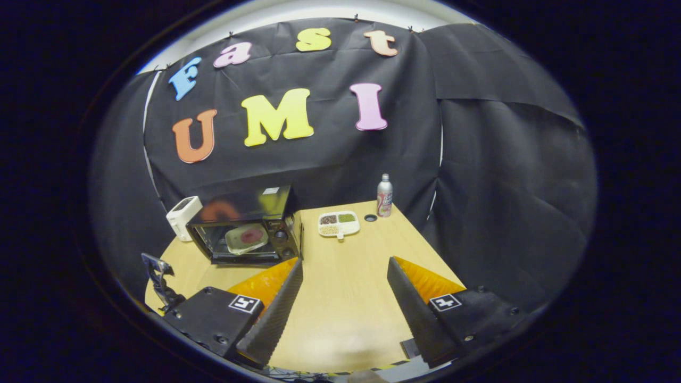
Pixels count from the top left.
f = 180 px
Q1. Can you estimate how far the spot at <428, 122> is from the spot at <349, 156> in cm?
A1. 51.4 cm

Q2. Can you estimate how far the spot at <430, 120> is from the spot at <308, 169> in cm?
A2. 74.9 cm

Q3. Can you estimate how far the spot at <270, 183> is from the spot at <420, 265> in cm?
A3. 76.7 cm

